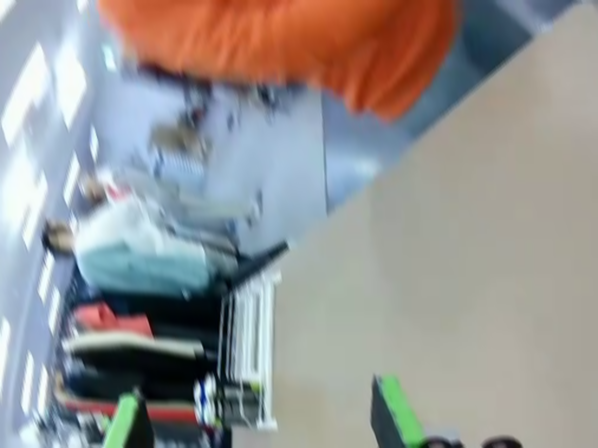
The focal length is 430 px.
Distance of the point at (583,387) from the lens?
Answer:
approximately 34.3 cm
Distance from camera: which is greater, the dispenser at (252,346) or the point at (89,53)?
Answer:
the point at (89,53)
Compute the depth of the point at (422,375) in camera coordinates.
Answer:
approximately 56.7 cm
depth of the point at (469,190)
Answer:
approximately 57.5 cm
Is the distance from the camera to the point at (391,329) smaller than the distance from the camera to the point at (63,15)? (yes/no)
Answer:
yes
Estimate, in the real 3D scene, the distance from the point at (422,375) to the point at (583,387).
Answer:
approximately 25.7 cm
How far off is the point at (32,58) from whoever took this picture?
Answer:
approximately 338.7 cm
